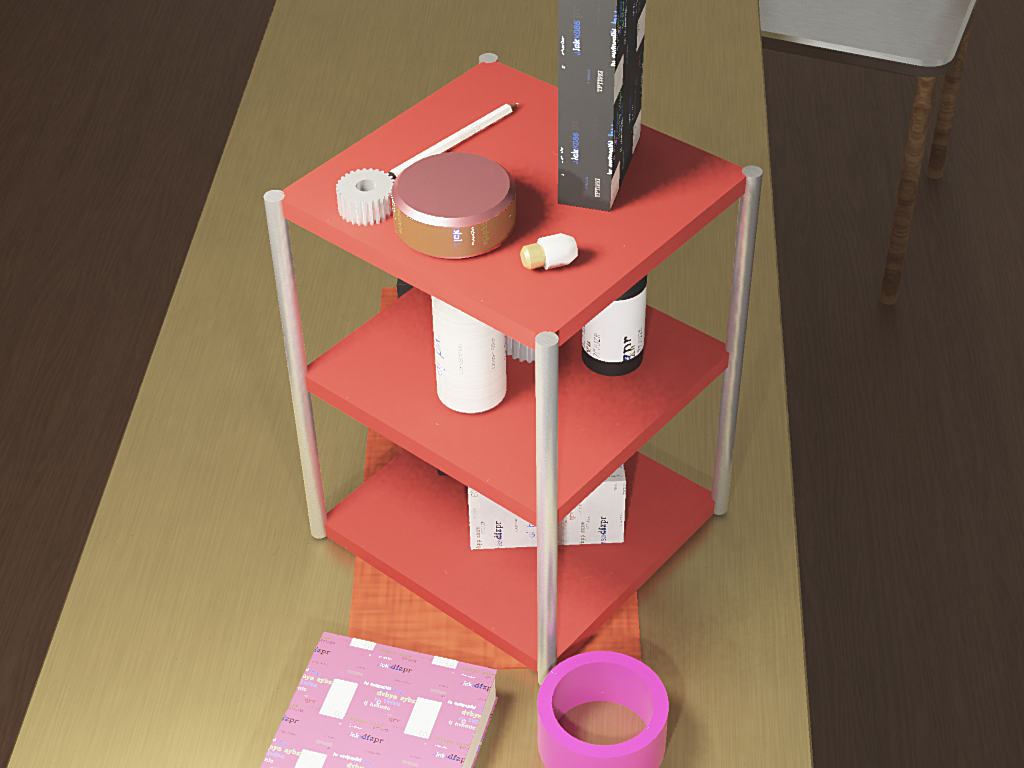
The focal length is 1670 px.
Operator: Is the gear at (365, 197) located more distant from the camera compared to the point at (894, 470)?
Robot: No.
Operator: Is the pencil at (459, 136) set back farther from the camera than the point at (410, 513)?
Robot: No.
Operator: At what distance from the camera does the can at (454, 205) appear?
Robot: 1.12 m.
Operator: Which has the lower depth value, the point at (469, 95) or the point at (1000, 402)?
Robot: The point at (469, 95).
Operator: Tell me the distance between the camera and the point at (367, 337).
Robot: 1.33 m.
